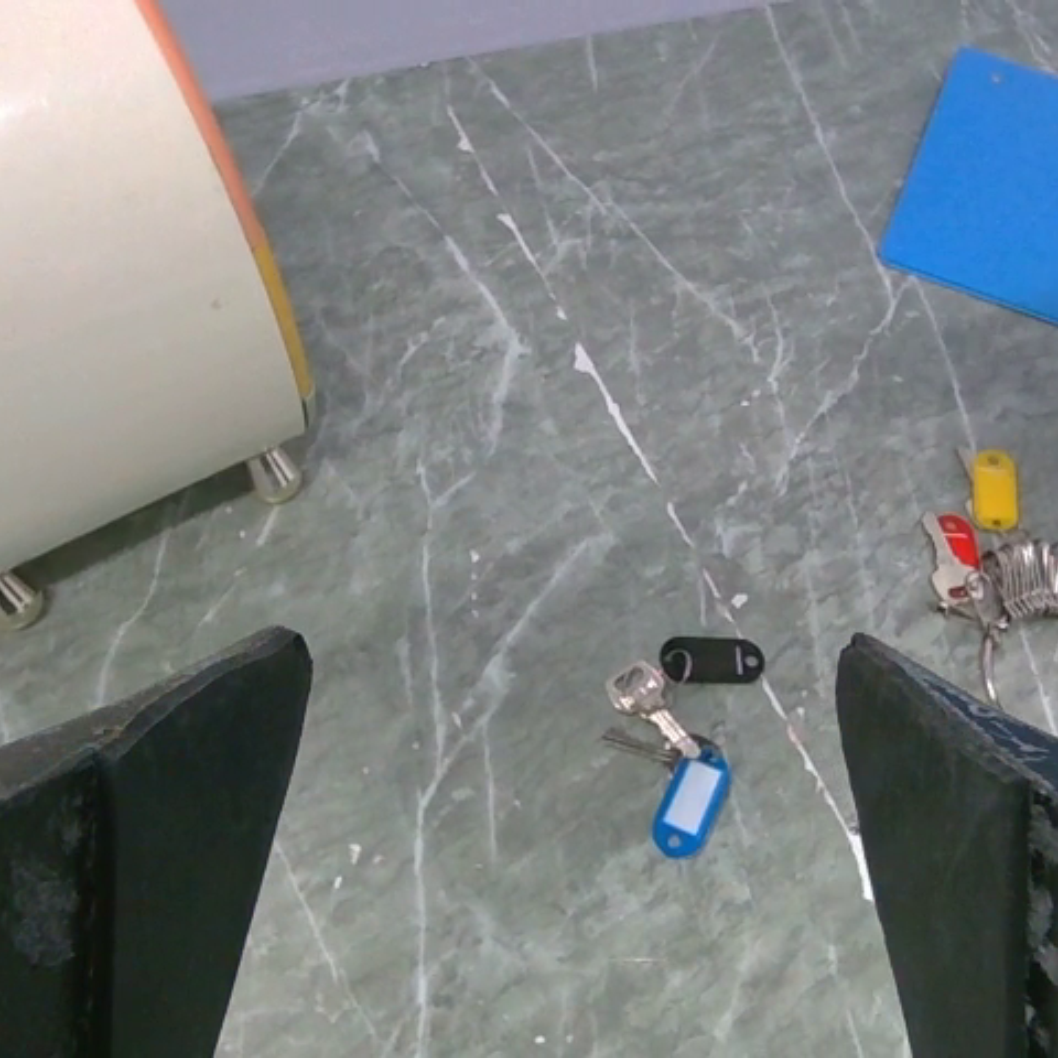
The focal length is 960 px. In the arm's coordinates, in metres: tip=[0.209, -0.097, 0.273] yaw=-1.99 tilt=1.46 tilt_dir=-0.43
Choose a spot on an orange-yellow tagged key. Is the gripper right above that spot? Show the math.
Orange-yellow tagged key: pixel (995, 468)
Going straight down, the gripper lands at: (523, 945)
Error right in the image: about 0.232 m
Error up in the image: about 0.235 m
Image right, in the arm's axes = (cos(yaw), sin(yaw)) = (cos(-1.99), sin(-1.99)) = (-0.407, -0.913)
Image up, in the arm's axes = (-sin(yaw), cos(yaw)) = (0.913, -0.407)
Move = error right * image right + error up * image up = 0.232 * (-0.407, -0.913) + 0.235 * (0.913, -0.407) = (0.120, -0.307) m
New position = tip + move = (0.209, -0.097) + (0.120, -0.307) = (0.329, -0.404) m
Distance to move = sqrt(0.120^2 + (-0.307)^2) = 0.330 m
Lined up (within 0.02 m)? 0.330 >= 0.02, so no
